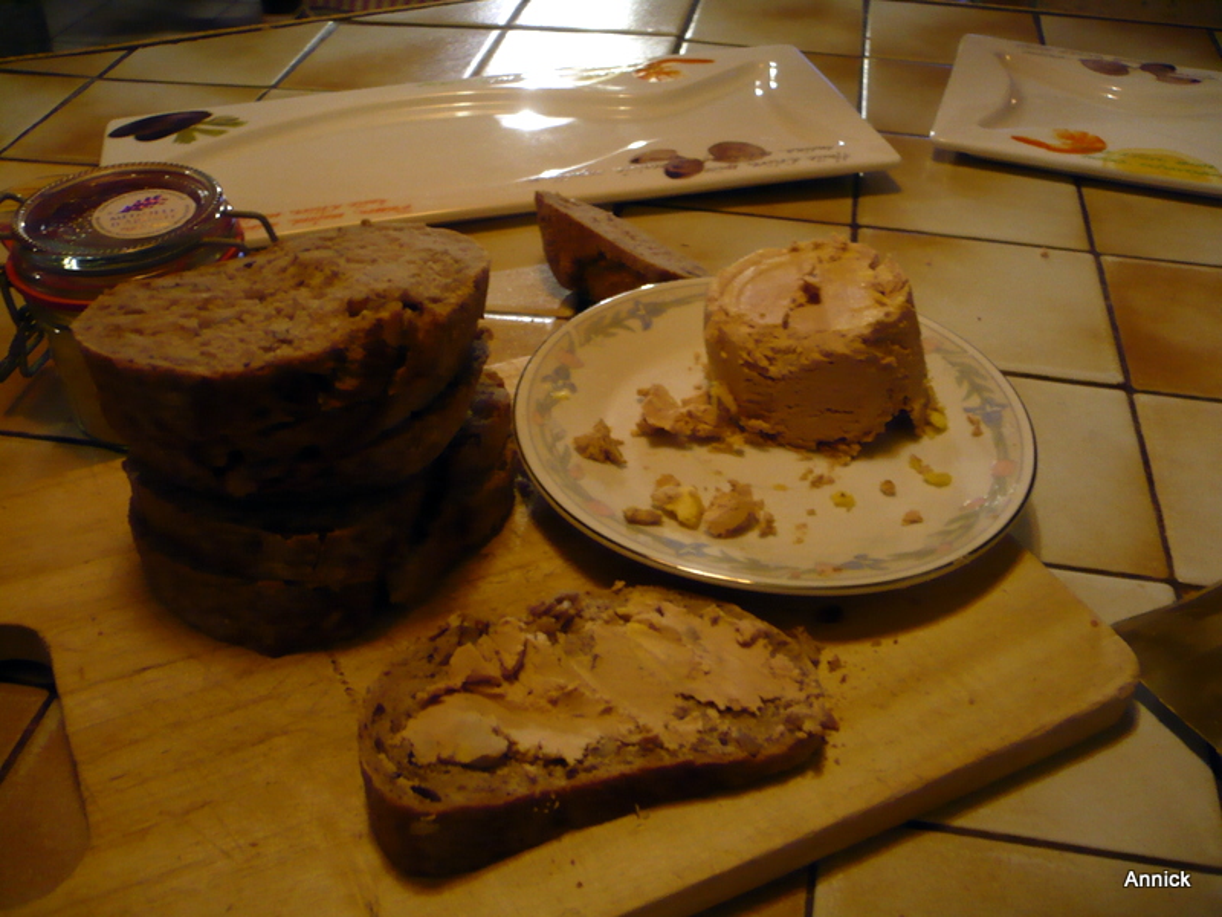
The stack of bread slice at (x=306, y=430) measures 12.5 centimetres across.
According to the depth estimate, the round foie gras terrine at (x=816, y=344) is 37.2 centimetres from the camera.
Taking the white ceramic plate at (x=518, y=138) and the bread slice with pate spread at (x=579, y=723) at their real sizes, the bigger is the white ceramic plate.
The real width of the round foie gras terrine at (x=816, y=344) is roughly 7.5 centimetres.
